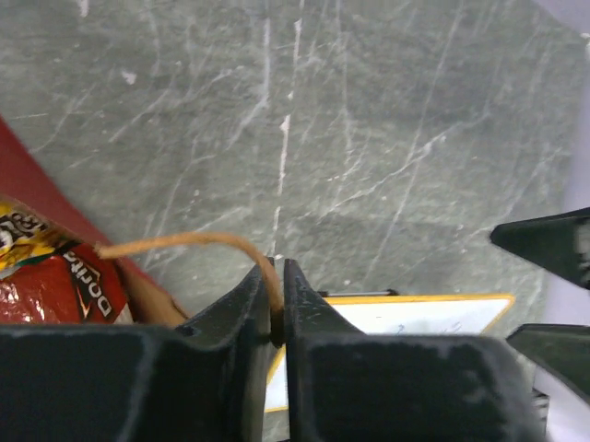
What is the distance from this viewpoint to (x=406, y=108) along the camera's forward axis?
51.6 centimetres

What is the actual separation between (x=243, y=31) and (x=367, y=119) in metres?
0.193

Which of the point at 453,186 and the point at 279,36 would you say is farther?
the point at 453,186

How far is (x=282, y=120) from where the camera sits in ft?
1.446

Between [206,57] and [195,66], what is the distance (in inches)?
0.66

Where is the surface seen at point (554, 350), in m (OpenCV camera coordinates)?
(0.117, 0.057, 0.160)

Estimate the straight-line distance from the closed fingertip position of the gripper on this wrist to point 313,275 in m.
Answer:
0.337

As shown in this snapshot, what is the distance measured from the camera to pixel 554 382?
73.9cm

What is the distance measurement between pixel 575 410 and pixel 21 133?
3.276 feet

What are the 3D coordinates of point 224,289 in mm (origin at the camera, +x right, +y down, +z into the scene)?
(-83, 79, 432)

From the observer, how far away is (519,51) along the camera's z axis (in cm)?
60.3

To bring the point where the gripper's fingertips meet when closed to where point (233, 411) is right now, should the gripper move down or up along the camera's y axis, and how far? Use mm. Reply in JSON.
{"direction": "down", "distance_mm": 20}

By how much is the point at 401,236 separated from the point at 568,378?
1.250ft

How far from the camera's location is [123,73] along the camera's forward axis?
14.32 inches

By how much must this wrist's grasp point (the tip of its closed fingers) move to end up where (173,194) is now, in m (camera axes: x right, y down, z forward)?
(-0.134, -0.050, 0.248)

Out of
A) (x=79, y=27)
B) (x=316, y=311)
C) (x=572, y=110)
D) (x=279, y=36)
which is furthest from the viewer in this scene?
(x=572, y=110)

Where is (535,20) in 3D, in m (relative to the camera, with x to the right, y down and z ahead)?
(0.413, -0.347, 0.611)

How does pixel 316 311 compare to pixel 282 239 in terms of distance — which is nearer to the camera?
pixel 316 311

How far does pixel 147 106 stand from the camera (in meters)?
0.376

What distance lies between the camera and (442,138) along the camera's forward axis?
551mm

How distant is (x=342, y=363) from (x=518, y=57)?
74.4 centimetres

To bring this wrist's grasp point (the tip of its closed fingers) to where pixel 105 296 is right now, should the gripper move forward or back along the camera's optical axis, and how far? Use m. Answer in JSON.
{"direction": "forward", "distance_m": 0.084}

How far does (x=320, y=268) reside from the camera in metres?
0.485

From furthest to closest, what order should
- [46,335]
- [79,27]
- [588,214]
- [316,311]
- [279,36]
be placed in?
[279,36] → [79,27] → [588,214] → [316,311] → [46,335]

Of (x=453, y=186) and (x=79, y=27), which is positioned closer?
(x=79, y=27)

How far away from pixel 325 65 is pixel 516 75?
373mm

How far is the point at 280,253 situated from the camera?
0.458 metres
